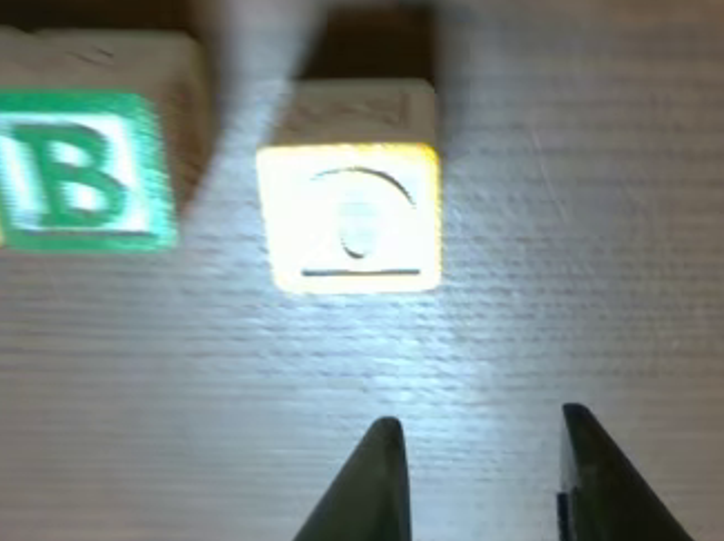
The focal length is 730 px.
[request] Of the gripper's right or left sides in the wrist camera view, which one has the green cube seen at (72, 143)? Return JSON.
[reply] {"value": "left"}
[request] Suppose the gripper grabbed at its current spot and missed the green cube seen at (72, 143); from the camera's view, was the miss to the left or right of the green cube seen at (72, 143)? Return JSON.
[reply] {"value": "right"}
